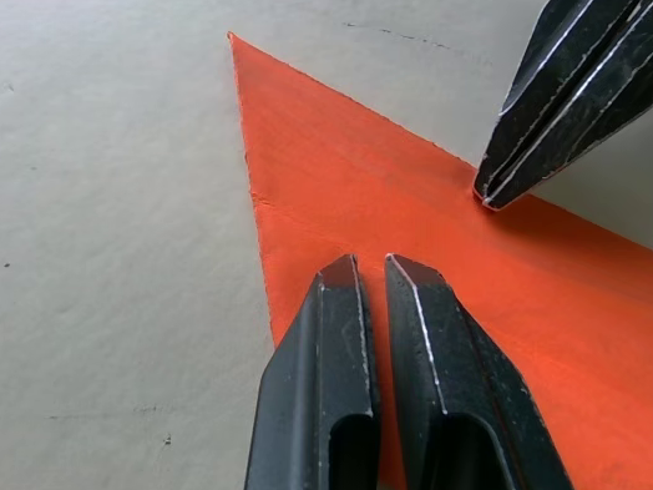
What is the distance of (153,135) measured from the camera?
119 millimetres

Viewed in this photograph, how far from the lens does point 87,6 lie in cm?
14.2

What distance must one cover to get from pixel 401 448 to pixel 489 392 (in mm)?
16

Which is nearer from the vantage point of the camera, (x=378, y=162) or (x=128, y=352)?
(x=128, y=352)

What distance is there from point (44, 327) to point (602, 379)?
4.33 inches

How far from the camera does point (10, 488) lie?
81 mm

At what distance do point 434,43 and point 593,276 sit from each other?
8.1 centimetres

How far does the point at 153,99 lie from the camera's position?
0.125m

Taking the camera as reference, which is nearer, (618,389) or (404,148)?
(618,389)

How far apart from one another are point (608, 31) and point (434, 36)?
0.058m

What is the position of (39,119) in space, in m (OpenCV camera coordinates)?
(-0.070, -0.031, 0.119)

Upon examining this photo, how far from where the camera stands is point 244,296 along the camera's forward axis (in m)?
0.100

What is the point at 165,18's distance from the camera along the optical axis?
14.0cm

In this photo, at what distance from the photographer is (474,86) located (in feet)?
0.451

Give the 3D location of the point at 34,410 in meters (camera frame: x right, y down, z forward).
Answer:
(-0.052, 0.029, 0.087)

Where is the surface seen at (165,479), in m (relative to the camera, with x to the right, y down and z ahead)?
(-0.027, 0.040, 0.083)

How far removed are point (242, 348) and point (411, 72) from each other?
9.1cm

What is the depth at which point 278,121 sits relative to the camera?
0.120 meters

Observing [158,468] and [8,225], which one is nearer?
[158,468]

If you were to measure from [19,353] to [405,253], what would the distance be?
0.077 m

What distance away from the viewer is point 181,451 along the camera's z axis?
3.36 inches

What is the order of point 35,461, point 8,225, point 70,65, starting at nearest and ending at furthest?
1. point 35,461
2. point 8,225
3. point 70,65

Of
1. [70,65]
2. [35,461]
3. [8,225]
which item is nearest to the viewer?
[35,461]
